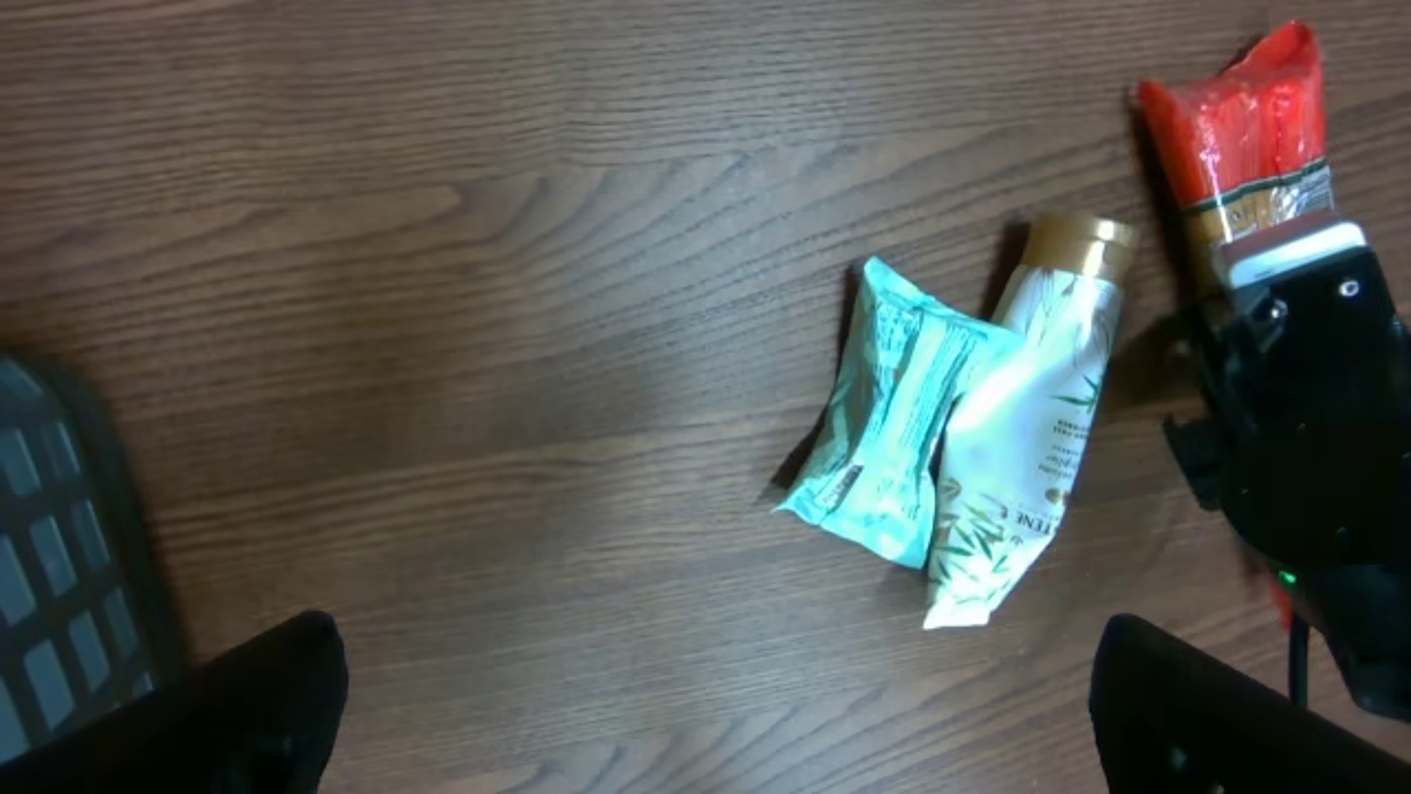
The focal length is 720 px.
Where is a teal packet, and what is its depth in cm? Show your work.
Location: (918, 349)
Endpoints: (843, 538), (941, 304)
Apparent span = √((941 - 843)² + (538 - 304)²) = 254 px
Actual span ≈ 11.9 cm
Distance from the camera = focal length · actual span / apparent span = 720 · 11.9 / 254 = 33.7 cm
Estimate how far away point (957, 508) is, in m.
0.346
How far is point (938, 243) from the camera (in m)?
0.356
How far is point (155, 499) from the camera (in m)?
0.320
